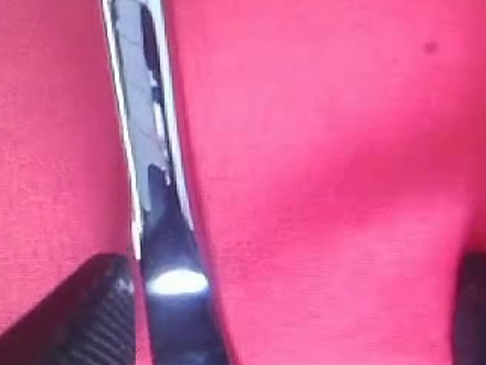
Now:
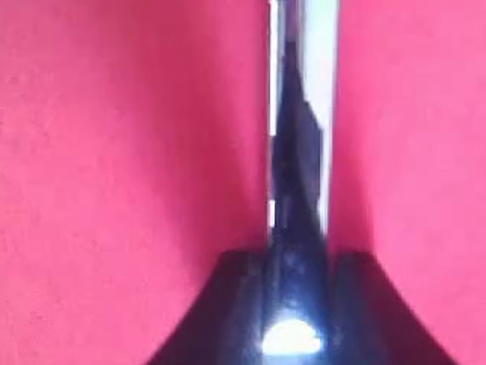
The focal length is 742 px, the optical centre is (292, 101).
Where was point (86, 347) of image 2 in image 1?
[27, 284]
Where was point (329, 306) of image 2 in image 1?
on the gripper
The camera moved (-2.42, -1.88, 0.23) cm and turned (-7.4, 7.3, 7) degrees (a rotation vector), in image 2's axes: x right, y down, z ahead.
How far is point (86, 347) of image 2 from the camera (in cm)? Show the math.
Same point in image 1: (27, 284)
Lens distortion: small
Without the rotation = (27, 284) rotated by (7.4, -7.3, -7) degrees = (-57, 229)
Parallax in x = -57 - 86 = -143 px
Pixels from centre = -57 - 292 = -349 px
Depth = (focal length * move right - pixels from centre * move ahead) / parallax = (742 * (-2.42) - (-349) * 0.23) / (-143) = (-1795.64 - (-80.27)) / (-143) = -1715.37 / (-143) = 12.0 cm
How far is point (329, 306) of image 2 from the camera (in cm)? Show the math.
Same point in image 1: it moves with the camera, so can't triangulate
Depth ≈ 9.6 cm
